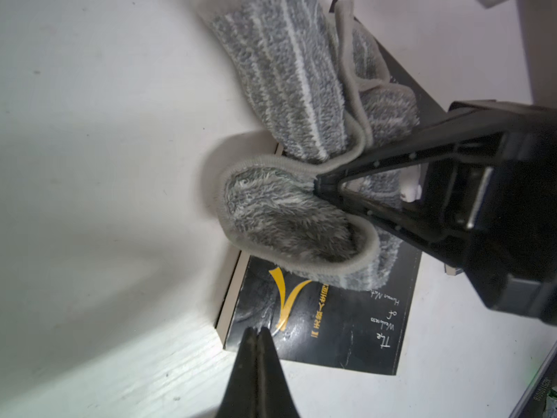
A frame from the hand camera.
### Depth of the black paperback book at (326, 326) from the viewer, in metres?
About 0.152m from the camera.

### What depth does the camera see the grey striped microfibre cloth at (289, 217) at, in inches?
Approximately 5.1in.

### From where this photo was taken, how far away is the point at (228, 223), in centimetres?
I'd say 11.6cm.

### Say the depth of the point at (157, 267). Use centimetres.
That's 11.2cm.

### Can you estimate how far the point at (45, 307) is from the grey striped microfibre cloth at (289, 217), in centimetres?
Around 11.6cm, point to point.

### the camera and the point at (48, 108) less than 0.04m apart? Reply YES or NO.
NO.

